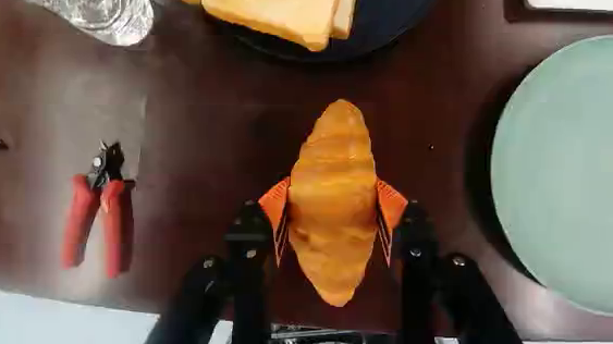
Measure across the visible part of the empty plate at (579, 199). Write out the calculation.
True span ≈ 23.9 cm
Edge pixels: (579, 40), (579, 307)
Apparent span = 307 - 40 = 267 px
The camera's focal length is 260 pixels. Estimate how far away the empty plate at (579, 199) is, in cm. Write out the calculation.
Depth = focal length · true span / apparent span = 260 · 23.9 / 267 = 23.3 cm
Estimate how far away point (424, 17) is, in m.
0.249
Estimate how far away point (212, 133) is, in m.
0.245
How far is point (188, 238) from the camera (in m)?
0.241
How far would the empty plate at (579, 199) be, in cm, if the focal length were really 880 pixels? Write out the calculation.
Depth = focal length · true span / apparent span = 880 · 23.9 / 267 = 78.8 cm
